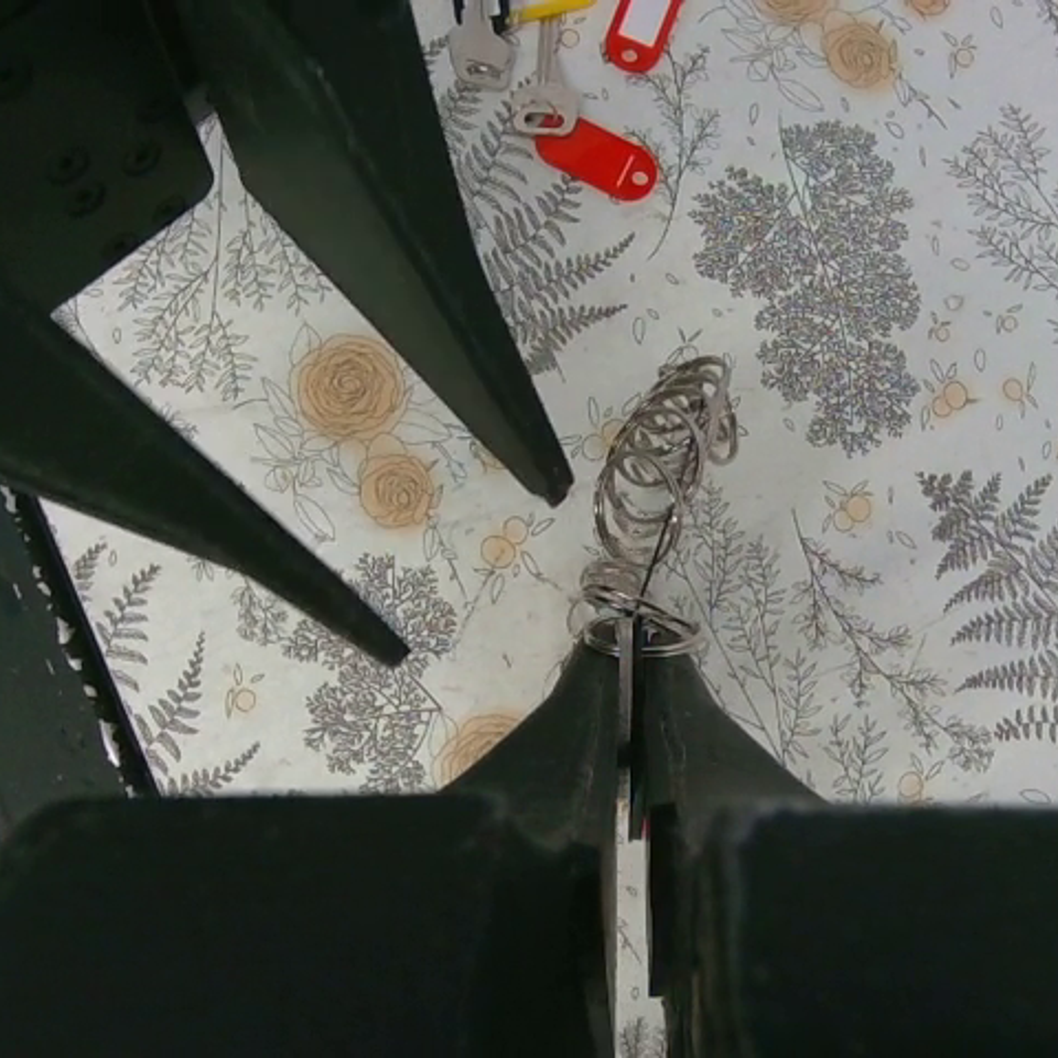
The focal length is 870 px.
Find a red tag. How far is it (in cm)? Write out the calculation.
Location: (611, 164)
Edges: (557, 136), (654, 185)
Size in the image = √((654 − 557)² + (185 − 136)²) = 109 px
Actual size ≈ 4.0 cm
Depth = focal length × actual size / size in the image = 870 × 4.0 / 109 = 31.9 cm
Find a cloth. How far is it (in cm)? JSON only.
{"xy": [1001, 252], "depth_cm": 34.0}
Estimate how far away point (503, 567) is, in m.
0.312
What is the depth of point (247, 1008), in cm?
2.9
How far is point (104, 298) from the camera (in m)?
0.305
